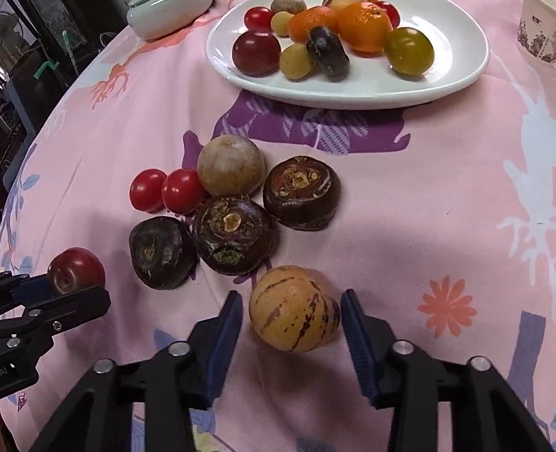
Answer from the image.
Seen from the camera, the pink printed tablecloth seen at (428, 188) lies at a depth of 5.6 inches.
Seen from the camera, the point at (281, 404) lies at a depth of 4.7 inches.
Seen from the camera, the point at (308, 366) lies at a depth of 4.9 inches.
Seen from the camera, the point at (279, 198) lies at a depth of 5.5 inches.
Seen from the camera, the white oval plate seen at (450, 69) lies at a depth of 6.3 inches.
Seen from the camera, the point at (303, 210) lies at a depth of 5.3 inches.
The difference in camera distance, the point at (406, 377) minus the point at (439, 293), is -2.4 inches.
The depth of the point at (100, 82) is 11.9 inches.
